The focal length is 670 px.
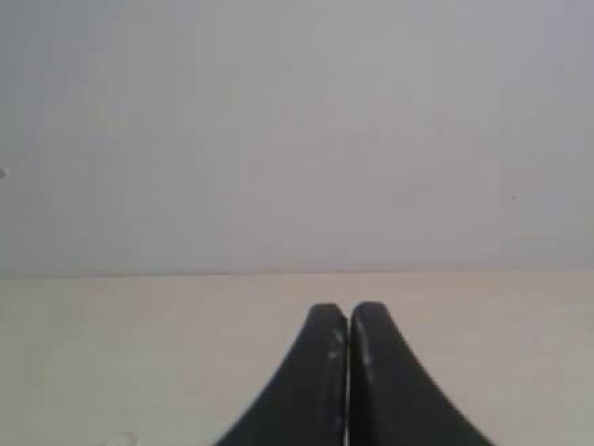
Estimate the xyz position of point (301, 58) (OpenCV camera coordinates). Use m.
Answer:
(0.004, -0.158, 0.635)

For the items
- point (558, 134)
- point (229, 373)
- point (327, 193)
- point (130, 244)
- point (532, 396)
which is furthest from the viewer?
point (130, 244)

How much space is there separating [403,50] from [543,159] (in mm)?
174

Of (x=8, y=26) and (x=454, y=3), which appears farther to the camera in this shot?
(x=8, y=26)

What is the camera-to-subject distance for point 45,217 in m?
0.744

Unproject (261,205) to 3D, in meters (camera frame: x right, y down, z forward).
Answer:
(-0.037, -0.019, 0.701)

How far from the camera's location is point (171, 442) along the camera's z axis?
491 mm

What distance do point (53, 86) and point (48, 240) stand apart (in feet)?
0.566

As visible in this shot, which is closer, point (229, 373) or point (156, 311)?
point (229, 373)

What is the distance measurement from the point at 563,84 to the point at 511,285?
0.661 ft

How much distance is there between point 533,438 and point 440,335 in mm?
140

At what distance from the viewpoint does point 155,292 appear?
2.305 ft

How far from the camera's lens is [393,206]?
0.680 metres

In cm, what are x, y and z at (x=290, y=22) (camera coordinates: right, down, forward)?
(-0.6, -19.0, 62.3)

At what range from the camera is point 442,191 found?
2.183 feet

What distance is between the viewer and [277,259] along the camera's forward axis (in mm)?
722

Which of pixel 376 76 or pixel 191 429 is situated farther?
pixel 376 76

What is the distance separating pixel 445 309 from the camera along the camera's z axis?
62.4cm

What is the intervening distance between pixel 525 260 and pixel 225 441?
0.649 meters

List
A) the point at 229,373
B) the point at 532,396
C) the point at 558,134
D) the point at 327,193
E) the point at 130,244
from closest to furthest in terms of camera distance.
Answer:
1. the point at 532,396
2. the point at 229,373
3. the point at 558,134
4. the point at 327,193
5. the point at 130,244

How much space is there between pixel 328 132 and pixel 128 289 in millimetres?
263

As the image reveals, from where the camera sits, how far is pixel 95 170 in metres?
0.714

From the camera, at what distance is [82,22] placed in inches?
25.79
